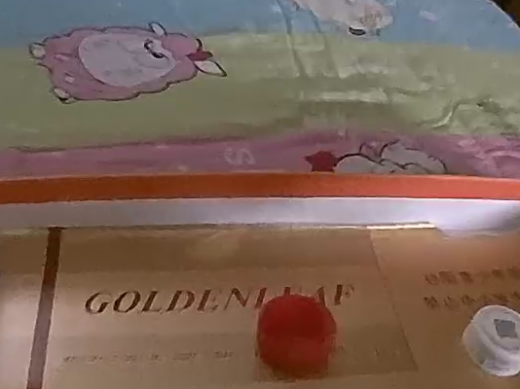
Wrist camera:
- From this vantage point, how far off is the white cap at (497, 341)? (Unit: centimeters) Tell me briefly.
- Maybe 23.2 centimetres.
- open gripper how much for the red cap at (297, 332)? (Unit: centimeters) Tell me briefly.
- About 3.1 centimetres, judging by the image.
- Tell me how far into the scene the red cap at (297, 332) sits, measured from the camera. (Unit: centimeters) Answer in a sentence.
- It's 22.5 centimetres away.
